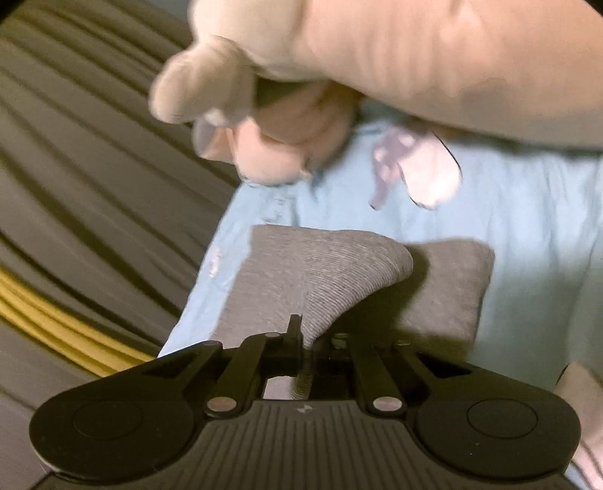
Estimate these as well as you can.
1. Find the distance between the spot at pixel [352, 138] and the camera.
12.8 inches.
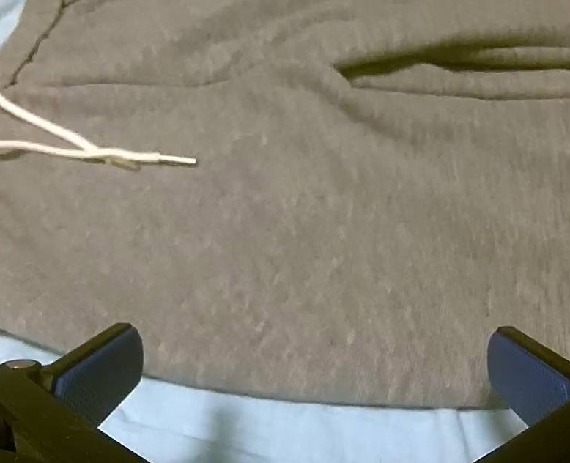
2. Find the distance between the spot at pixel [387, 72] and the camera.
13.0 inches.
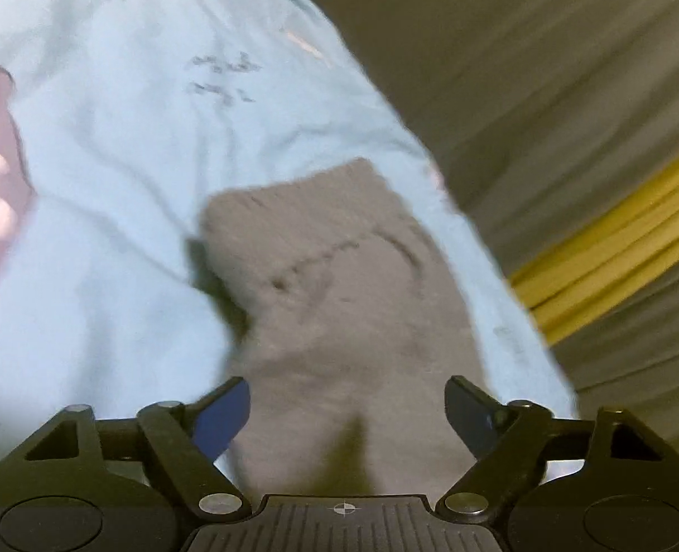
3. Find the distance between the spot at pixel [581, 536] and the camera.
1.8 inches.
